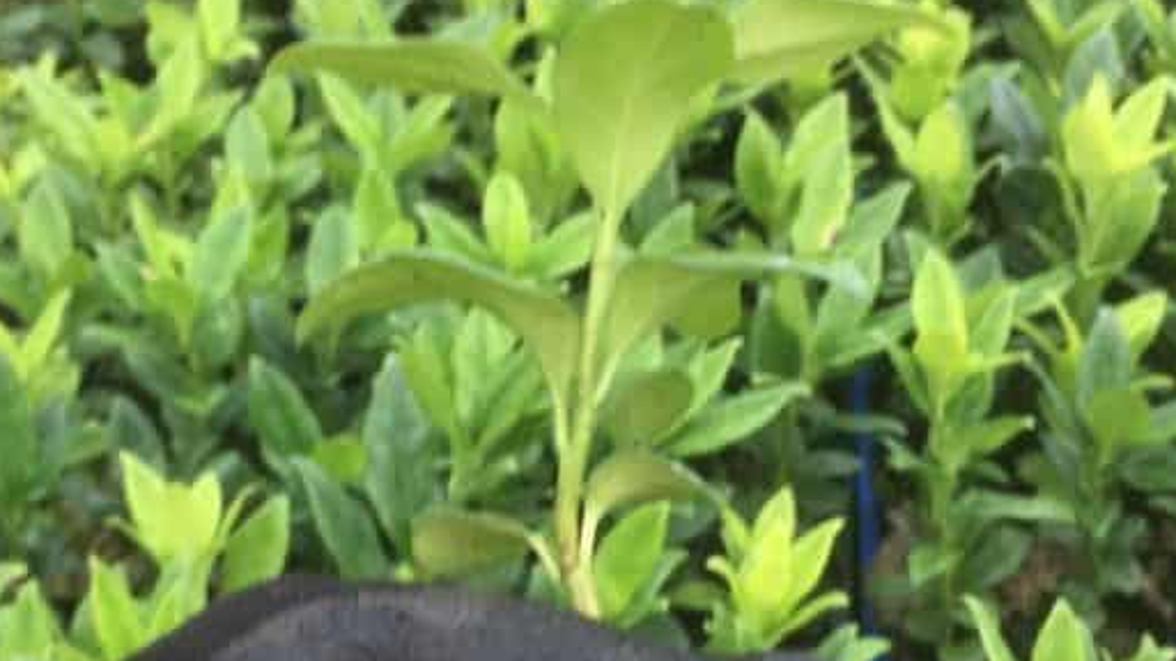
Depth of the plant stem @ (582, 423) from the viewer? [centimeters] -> 28.8 cm
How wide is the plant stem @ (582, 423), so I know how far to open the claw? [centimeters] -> 0.3 cm
